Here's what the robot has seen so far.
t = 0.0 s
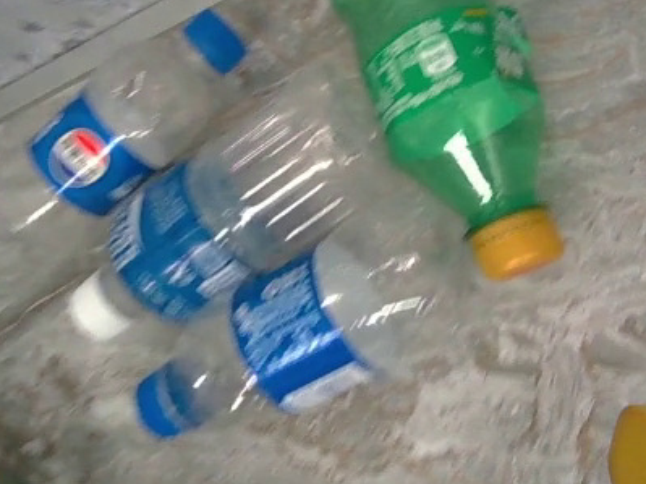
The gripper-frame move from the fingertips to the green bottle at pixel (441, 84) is 5.1cm to the right, 1.5cm up and 14.7cm forward.
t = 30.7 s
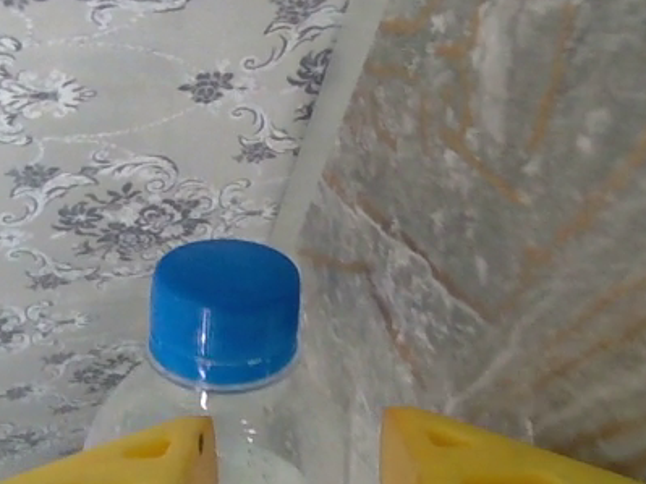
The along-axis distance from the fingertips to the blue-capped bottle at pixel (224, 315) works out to 1.2cm.
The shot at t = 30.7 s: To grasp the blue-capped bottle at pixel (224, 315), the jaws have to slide left.
